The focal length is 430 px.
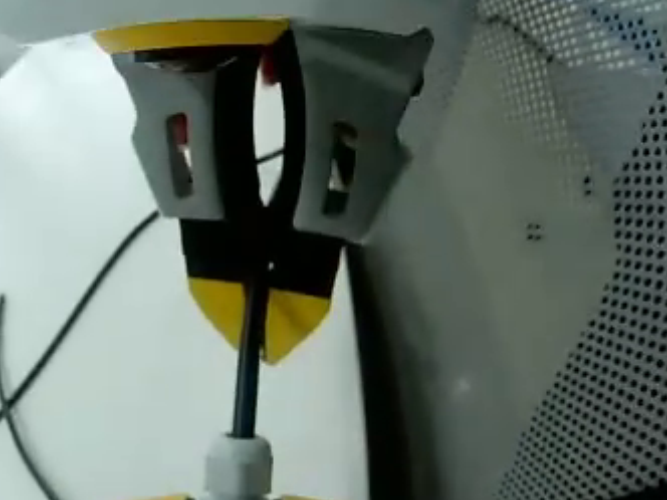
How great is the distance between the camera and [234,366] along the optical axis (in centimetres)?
23.8

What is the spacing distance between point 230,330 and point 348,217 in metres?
0.061

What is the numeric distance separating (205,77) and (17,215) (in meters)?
0.480

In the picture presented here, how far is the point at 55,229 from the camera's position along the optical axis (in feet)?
1.227

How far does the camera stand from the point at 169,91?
10.1 centimetres

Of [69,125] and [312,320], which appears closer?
[312,320]

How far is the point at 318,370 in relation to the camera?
228 mm

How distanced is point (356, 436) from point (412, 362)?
0.052m

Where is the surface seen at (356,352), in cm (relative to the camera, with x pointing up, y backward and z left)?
(-5.6, -23.1, -1.4)

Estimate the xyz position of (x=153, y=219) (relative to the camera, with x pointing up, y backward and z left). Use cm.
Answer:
(2.9, -34.4, 15.3)

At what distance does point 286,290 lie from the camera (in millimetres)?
129

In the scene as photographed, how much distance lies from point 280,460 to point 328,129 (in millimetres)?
168

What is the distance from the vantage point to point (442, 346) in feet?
0.745

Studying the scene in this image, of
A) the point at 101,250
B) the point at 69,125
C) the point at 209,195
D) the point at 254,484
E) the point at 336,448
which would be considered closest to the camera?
the point at 254,484

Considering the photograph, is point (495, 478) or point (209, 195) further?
point (495, 478)

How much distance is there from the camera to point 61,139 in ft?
1.740

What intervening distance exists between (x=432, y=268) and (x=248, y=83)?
0.179 meters

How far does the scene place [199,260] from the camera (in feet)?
0.424

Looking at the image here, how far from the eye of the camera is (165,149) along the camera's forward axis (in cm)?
11.0

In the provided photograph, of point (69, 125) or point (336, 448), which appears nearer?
point (336, 448)

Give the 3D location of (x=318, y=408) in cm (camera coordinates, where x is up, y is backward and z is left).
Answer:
(-8.3, -21.3, 0.6)

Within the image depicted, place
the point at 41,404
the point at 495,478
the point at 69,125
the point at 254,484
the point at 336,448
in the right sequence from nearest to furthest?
1. the point at 254,484
2. the point at 495,478
3. the point at 336,448
4. the point at 41,404
5. the point at 69,125

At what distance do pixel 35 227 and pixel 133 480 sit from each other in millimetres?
334
